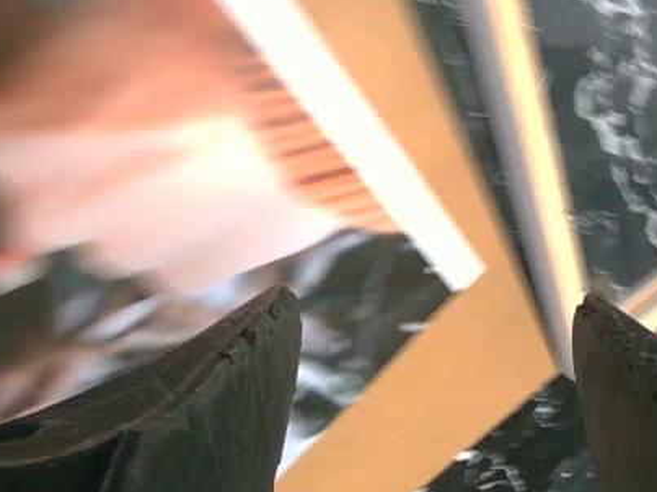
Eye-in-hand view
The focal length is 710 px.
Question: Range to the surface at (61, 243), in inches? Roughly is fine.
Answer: Approx. 10 inches

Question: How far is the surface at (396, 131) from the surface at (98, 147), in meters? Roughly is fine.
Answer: Approx. 0.12 meters

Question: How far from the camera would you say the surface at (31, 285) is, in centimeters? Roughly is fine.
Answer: Approx. 26 centimeters

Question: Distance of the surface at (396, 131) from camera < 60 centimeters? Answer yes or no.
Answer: Yes

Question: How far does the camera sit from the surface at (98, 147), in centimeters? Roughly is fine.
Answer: Approx. 26 centimeters

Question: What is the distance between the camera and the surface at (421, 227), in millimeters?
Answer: Approx. 321 millimeters

